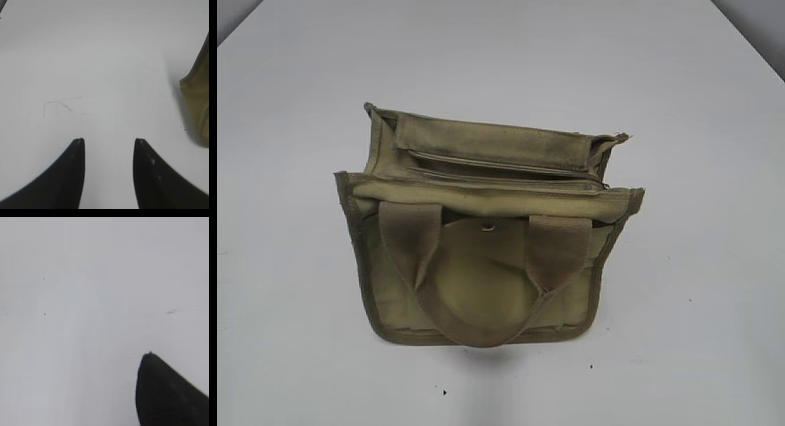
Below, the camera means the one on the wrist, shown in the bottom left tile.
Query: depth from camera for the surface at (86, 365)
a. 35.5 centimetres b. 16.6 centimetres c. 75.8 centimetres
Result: a
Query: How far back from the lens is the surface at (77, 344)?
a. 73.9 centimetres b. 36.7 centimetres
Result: b
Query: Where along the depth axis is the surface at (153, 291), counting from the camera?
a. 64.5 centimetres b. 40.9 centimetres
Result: b
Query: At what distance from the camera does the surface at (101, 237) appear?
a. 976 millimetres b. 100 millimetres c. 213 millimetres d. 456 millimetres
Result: d
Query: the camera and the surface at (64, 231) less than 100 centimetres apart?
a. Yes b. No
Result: a
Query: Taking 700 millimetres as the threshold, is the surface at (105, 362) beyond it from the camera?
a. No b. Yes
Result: a
